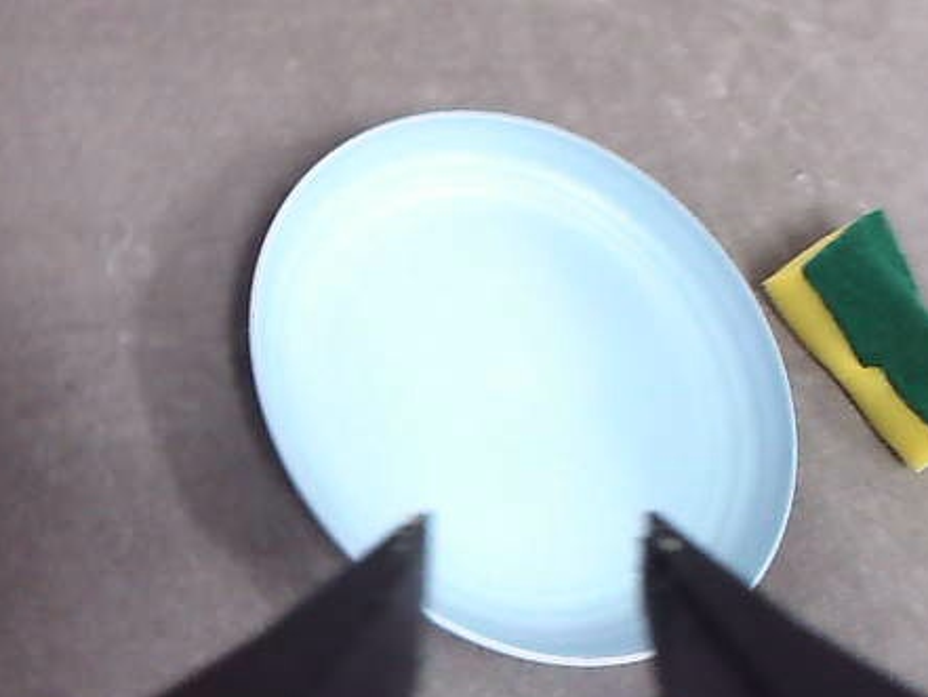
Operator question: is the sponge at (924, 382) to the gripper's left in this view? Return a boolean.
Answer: False
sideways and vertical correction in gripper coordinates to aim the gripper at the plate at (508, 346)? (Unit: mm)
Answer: left: 10 and down: 45
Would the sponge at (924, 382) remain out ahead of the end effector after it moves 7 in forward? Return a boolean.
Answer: True
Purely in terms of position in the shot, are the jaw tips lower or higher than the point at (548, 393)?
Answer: Lower
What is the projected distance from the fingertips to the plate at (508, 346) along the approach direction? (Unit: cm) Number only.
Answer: 20.5
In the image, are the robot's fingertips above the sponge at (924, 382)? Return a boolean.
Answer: False
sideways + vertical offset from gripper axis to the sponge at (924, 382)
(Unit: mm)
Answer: right: 162 and down: 80
